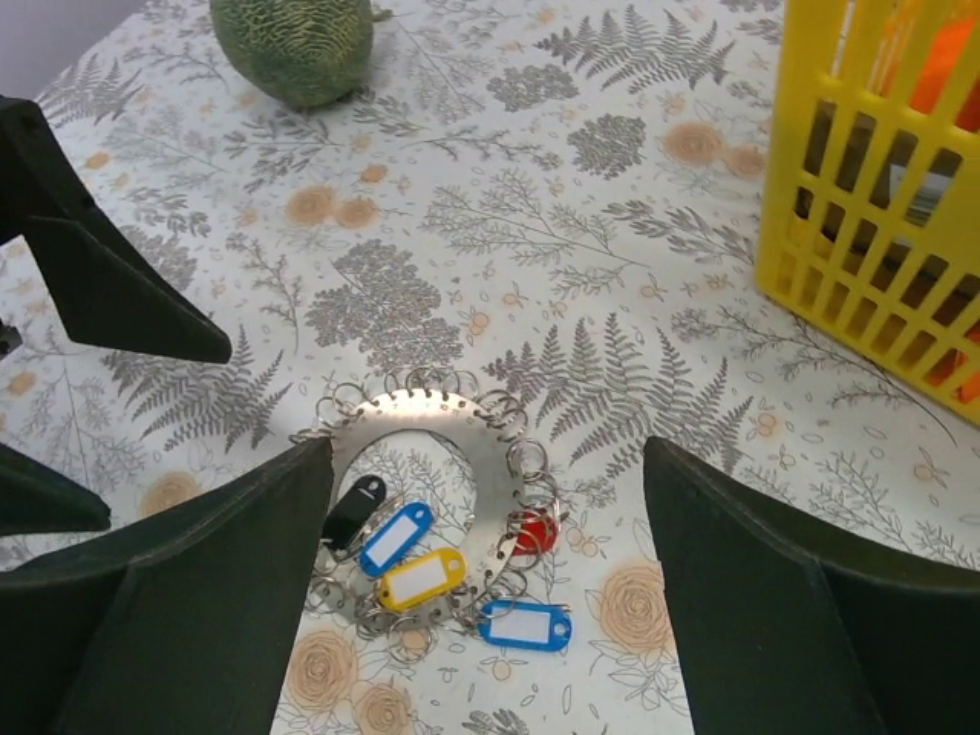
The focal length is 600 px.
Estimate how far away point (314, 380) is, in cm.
39.6
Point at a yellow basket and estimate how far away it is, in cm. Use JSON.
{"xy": [868, 241], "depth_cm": 26.3}
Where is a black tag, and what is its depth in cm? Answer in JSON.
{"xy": [359, 504], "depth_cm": 35.0}
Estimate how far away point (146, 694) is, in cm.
7.2
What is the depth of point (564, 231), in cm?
41.2
